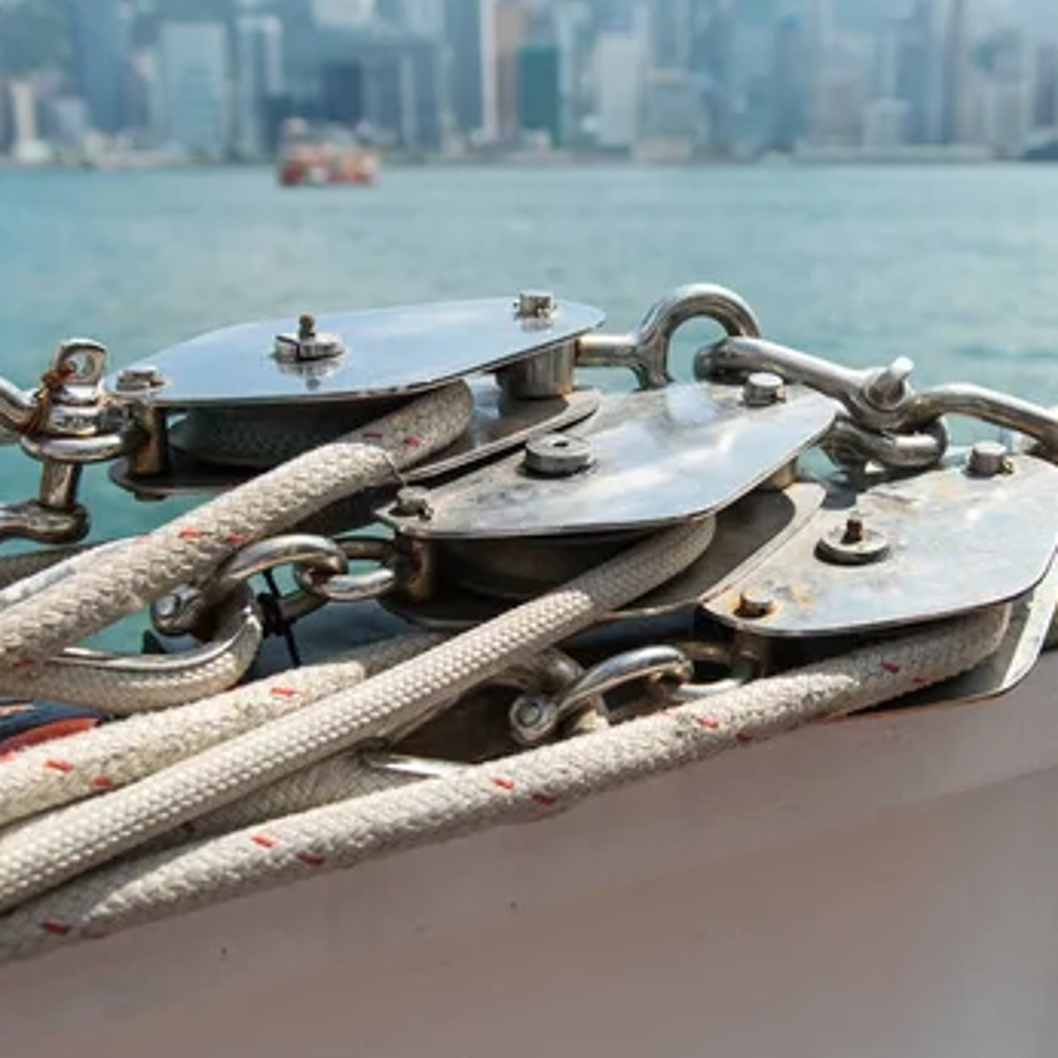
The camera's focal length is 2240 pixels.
| camera depth of point (359, 417) (cm) | 86.8 |
| camera depth of the stainless steel pulley @ (347, 386) (cm) | 85.1 |
| camera depth of point (206, 821) (cm) | 75.8 |
| camera depth of point (912, 928) (cm) | 98.8 |
| camera depth of point (249, 447) (cm) | 87.0 |
| true distance the stainless steel pulley @ (347, 386) to point (206, 821) (cm) | 18.2 |
